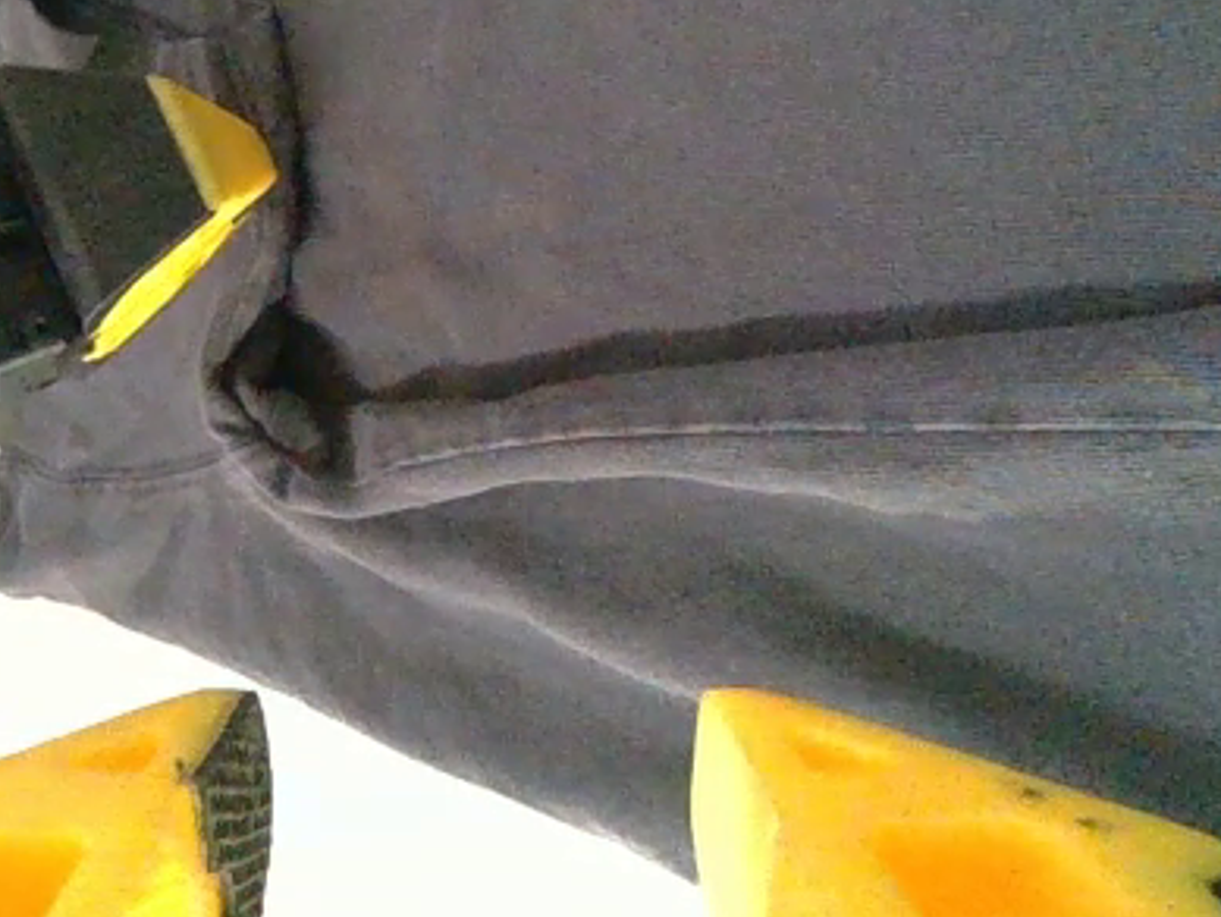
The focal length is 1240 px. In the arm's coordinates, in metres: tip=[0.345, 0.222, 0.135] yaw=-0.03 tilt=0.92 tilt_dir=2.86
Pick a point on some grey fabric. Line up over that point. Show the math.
Grey fabric: at (858, 252)
Where the gripper would land: (1175, 404)
Error right in the image: about -0.050 m
Error up in the image: about 0.012 m
Image right, in the arm's axes = (cos(yaw), sin(yaw)) = (cos(-0.03), sin(-0.03)) = (1.000, -0.030)
Image up, in the arm's axes = (-sin(yaw), cos(yaw)) = (0.030, 1.000)
Move = error right * image right + error up * image up = -0.050 * (1.000, -0.030) + 0.012 * (0.030, 1.000) = (-0.050, 0.013) m
Target = tip + move = (0.345, 0.222) + (-0.050, 0.013) = (0.295, 0.235) m
Length of the move = sqrt((-0.050)^2 + 0.013^2) = 0.052 m
Lined up before the move (within 0.02 m)? 0.052 >= 0.02, so no
